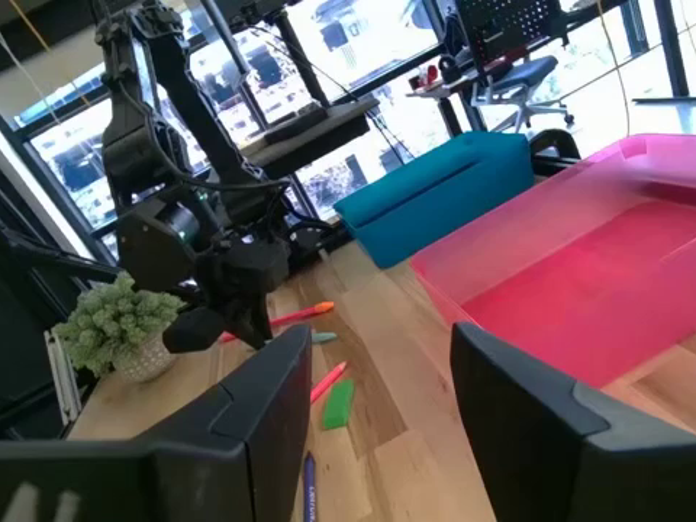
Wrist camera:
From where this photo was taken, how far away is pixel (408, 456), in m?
around 0.330m
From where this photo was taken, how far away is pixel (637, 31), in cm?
around 344.1cm
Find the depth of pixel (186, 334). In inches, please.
around 17.8in
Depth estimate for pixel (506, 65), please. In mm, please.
around 2545mm
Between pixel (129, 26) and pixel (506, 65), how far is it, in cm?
around 247.3cm
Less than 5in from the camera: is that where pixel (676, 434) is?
yes
